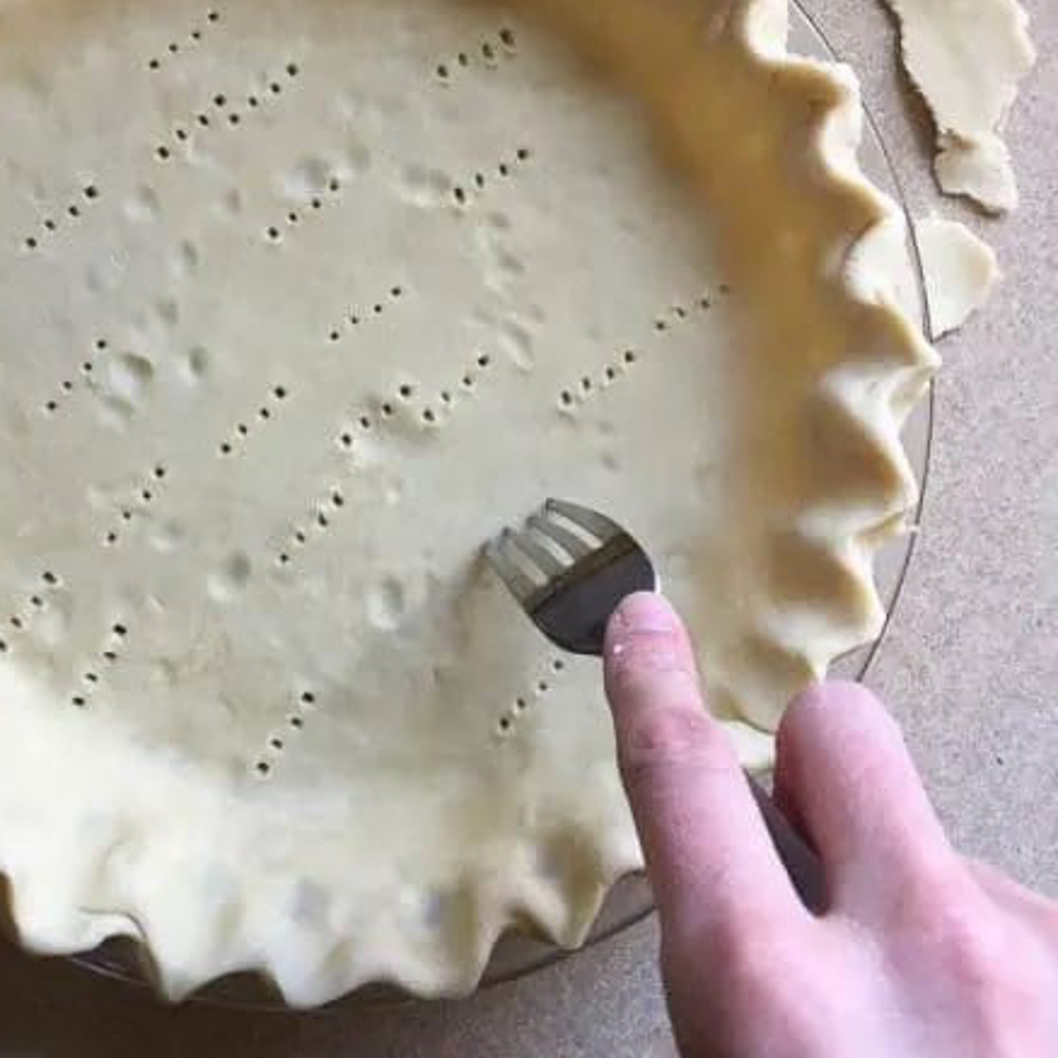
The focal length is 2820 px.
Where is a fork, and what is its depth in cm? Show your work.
Position in the image: (580, 609)
Opposite edges: (527, 518), (827, 894)
Span in pixels = √((827 - 527)² + (894 - 518)²) = 481 px
Real span ≈ 9.0 cm
Depth = focal length × real span / span in pixels = 2820 × 9.0 / 481 = 52.8 cm
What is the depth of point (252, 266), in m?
0.566
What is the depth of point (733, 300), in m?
0.569
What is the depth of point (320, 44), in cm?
57.4
